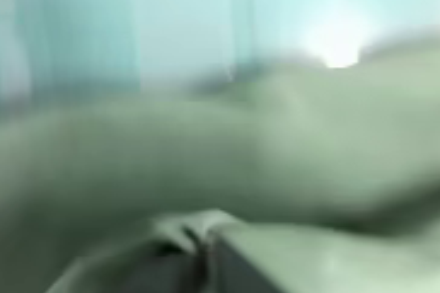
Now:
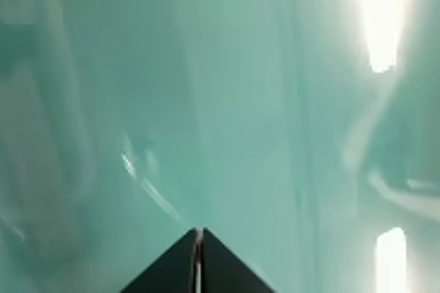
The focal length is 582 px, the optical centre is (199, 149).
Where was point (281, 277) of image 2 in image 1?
out of view
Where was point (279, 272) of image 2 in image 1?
out of view
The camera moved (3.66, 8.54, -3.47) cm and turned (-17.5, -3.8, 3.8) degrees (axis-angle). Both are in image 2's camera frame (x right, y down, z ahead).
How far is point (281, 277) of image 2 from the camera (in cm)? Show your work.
Same point in image 1: out of view, so can't triangulate
Depth by eye ≈ 43.3 cm
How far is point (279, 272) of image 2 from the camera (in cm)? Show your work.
Same point in image 1: out of view, so can't triangulate
Depth by eye ≈ 43.1 cm
